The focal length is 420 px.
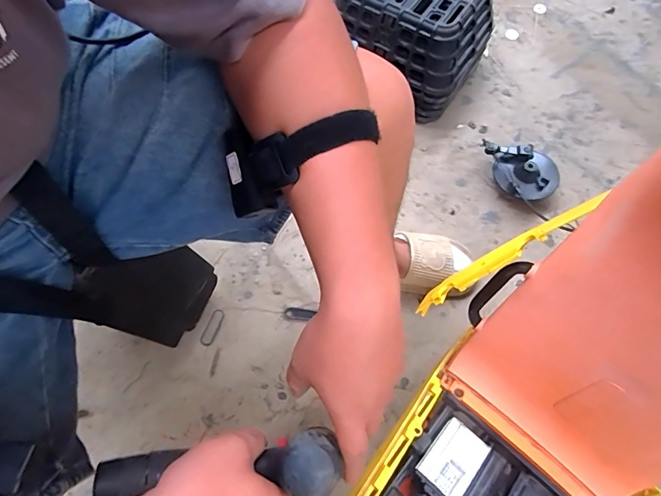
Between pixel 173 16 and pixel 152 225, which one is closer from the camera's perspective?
pixel 173 16

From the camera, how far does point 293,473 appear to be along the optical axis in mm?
313

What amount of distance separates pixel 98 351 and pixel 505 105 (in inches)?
40.09

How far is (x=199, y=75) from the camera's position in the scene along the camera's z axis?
345mm

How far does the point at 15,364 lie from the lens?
0.381 meters

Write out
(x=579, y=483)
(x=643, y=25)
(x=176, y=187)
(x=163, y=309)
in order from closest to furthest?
(x=176, y=187) < (x=579, y=483) < (x=163, y=309) < (x=643, y=25)

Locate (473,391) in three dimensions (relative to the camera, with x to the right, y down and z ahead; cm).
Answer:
(21.7, 21.8, 63.4)

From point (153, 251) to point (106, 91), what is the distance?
0.178m

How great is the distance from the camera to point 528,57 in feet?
3.286

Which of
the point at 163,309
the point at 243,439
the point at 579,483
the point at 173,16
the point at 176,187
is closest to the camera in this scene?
the point at 173,16

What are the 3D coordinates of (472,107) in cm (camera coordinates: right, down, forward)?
(33.2, -33.0, 98.1)

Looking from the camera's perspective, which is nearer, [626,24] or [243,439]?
[243,439]

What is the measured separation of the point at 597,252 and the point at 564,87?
73.7 centimetres

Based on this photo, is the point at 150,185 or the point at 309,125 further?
the point at 150,185

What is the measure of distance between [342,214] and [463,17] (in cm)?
71.1

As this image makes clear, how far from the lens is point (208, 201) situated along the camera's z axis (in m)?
0.409

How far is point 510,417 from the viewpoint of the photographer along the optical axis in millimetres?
611

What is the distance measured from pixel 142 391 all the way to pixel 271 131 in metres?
0.674

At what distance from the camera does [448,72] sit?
837mm

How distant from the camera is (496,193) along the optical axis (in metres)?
0.902

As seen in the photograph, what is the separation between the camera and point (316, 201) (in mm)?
279

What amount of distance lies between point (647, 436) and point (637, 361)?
4.91 inches

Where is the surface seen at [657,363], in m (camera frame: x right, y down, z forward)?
(0.347, 0.123, 0.444)
